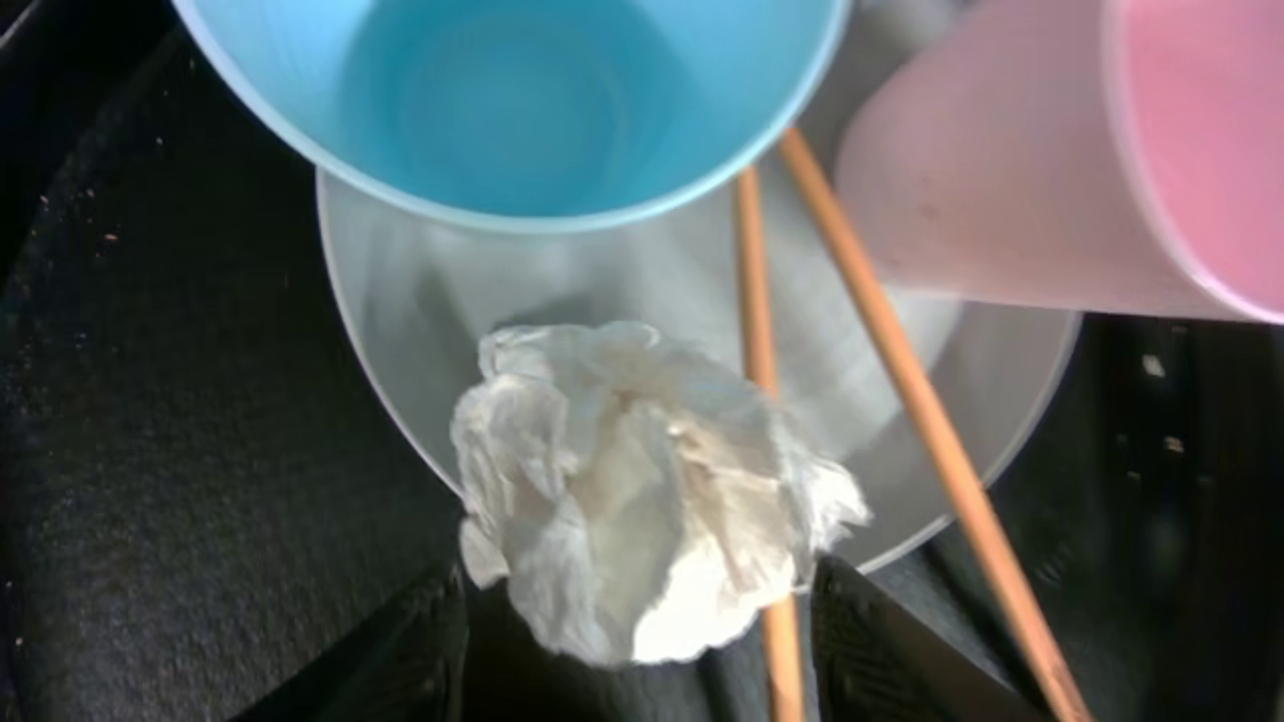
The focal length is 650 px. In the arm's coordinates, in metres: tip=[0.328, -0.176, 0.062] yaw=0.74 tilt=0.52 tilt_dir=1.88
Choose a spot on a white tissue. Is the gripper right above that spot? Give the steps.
White tissue: pixel (657, 504)
Going straight down, the gripper lands at: (629, 581)
Gap right in the image: about 0.005 m
Gap up in the image: about 0.012 m
Image right, in the arm's axes = (cos(yaw), sin(yaw)) = (cos(0.74), sin(0.74)) = (0.738, 0.674)
Image up, in the arm's axes = (-sin(yaw), cos(yaw)) = (-0.674, 0.738)
Move = gap right * image right + gap up * image up = 0.005 * (0.738, 0.674) + 0.012 * (-0.674, 0.738) = (-0.004, 0.012) m
New position = tip + move = (0.328, -0.176) + (-0.004, 0.012) = (0.324, -0.164) m
Length of the move = sqrt((-0.004)^2 + 0.012^2) = 0.013 m
Lined up (within 0.02 m)? 0.013 < 0.02, so yes
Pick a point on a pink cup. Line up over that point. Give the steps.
Pink cup: pixel (1064, 157)
Going straight down, the gripper lands at: (629, 581)
Gap right in the image: about 0.059 m
Gap up in the image: about 0.064 m
Image right, in the arm's axes = (cos(yaw), sin(yaw)) = (cos(0.74), sin(0.74)) = (0.738, 0.674)
Image up, in the arm's axes = (-sin(yaw), cos(yaw)) = (-0.674, 0.738)
Move = gap right * image right + gap up * image up = 0.059 * (0.738, 0.674) + 0.064 * (-0.674, 0.738) = (0.000, 0.087) m
New position = tip + move = (0.328, -0.176) + (0.000, 0.087) = (0.328, -0.089) m
Length of the move = sqrt(0.000^2 + 0.087^2) = 0.087 m
Already lined up (within 0.02 m)? 0.087 >= 0.02, so no
